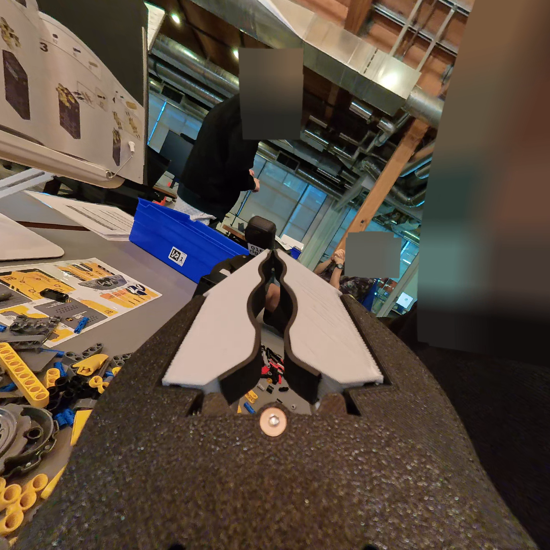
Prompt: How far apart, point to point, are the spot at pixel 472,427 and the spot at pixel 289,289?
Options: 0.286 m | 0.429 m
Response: 0.286 m

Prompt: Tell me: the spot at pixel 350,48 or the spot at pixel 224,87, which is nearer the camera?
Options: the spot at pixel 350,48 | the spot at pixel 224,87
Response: the spot at pixel 350,48

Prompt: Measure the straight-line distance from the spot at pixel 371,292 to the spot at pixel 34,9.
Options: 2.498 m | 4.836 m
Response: 2.498 m

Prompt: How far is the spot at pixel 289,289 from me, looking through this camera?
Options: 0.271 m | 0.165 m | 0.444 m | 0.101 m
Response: 0.101 m

